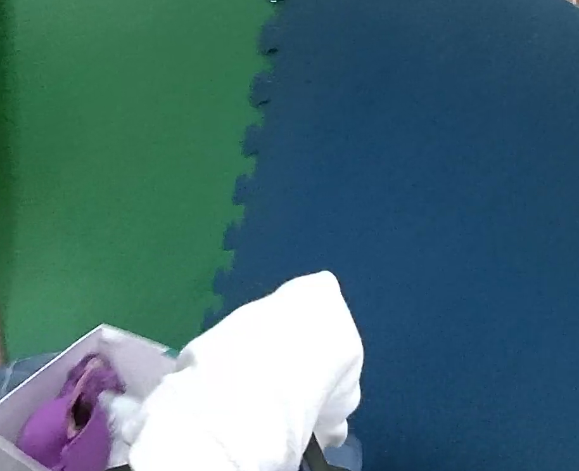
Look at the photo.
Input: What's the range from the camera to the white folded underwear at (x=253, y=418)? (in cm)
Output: Roughly 8.7 cm
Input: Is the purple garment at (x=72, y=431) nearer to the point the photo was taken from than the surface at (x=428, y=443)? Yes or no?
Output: Yes
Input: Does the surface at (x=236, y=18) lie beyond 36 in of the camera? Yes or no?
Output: No
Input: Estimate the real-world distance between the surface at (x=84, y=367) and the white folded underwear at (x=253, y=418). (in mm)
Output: Roughly 405 mm
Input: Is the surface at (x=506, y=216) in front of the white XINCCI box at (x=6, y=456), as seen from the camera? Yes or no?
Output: No
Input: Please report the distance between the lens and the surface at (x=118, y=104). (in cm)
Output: Roughly 56.7 cm
